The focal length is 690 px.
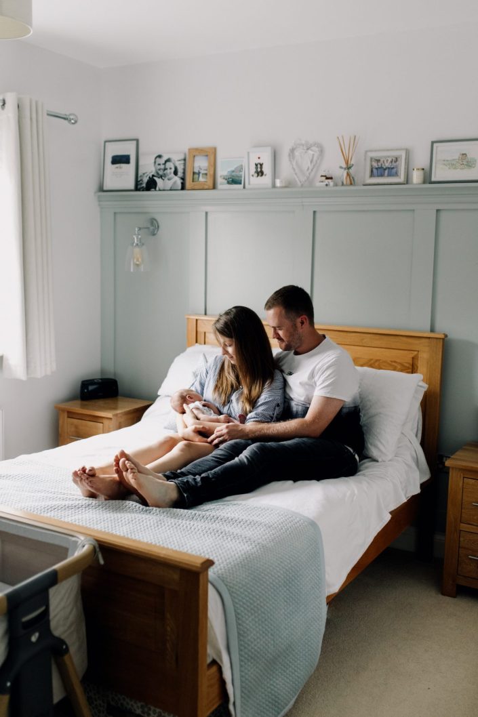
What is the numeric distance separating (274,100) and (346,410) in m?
1.71

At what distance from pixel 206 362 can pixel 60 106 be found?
1.71m

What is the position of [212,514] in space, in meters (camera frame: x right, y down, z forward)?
(-0.08, 0.47, 2.08)

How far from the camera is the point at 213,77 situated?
369cm

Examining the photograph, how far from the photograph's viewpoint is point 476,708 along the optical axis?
7.02ft

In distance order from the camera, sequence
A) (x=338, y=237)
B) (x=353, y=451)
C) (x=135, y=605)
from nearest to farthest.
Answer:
(x=135, y=605) → (x=353, y=451) → (x=338, y=237)

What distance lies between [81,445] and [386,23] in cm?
232

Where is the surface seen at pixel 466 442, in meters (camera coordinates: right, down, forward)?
(1.06, 0.39, 3.22)

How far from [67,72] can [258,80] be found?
42.3 inches

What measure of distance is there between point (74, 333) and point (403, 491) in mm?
2150

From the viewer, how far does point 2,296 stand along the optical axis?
3461 mm

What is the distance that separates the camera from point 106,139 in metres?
4.04

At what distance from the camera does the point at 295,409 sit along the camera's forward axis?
2852 mm

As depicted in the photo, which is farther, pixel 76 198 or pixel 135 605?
pixel 76 198

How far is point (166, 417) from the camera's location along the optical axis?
3377 mm

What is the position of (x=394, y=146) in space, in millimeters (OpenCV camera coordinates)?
(736, -1000, 3256)

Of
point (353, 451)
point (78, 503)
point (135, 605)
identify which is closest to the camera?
point (135, 605)

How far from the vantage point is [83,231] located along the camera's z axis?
400 cm

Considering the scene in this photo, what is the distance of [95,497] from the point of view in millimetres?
2232

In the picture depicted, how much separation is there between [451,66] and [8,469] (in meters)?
2.56

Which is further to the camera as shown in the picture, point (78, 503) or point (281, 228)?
point (281, 228)

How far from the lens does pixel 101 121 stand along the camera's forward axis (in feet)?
13.3

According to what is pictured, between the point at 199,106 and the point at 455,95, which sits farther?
the point at 199,106
